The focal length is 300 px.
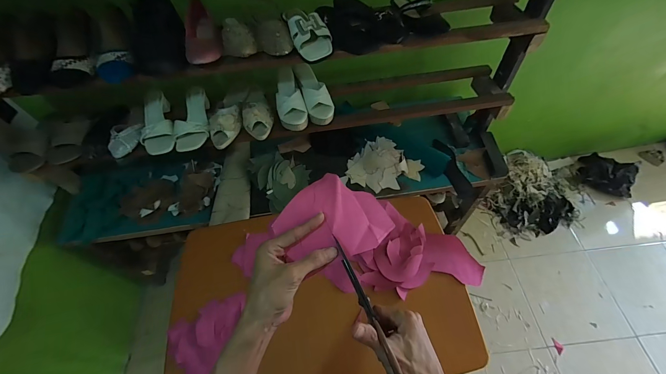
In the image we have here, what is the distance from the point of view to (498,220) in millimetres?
1593

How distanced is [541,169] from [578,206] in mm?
273

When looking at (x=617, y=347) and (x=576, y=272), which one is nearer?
(x=617, y=347)

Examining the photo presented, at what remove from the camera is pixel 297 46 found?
2.292ft

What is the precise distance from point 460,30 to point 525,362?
4.346 ft

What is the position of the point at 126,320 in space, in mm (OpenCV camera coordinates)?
(-924, 598, 1330)

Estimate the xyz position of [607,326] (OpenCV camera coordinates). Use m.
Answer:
(1.186, 0.603, 1.283)

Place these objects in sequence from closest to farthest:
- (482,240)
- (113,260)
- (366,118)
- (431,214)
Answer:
(431,214), (366,118), (113,260), (482,240)

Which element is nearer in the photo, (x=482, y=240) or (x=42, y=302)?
(x=42, y=302)

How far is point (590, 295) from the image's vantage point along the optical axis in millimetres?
1362

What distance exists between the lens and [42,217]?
982 millimetres

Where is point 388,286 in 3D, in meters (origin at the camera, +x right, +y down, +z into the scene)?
(0.143, 0.254, 0.760)

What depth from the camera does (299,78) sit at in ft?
2.973

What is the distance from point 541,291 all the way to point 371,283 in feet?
3.534

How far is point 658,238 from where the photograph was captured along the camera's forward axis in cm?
144.6

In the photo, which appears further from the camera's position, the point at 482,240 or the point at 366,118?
the point at 482,240

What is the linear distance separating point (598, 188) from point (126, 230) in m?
2.249

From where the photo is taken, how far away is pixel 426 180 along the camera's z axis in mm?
1067

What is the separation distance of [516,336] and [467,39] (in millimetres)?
1249

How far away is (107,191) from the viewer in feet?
3.548

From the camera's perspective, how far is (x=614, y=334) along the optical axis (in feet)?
4.151

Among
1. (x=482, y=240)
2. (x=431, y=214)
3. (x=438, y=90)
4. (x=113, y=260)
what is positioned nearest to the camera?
(x=431, y=214)

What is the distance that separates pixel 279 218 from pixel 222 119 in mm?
540
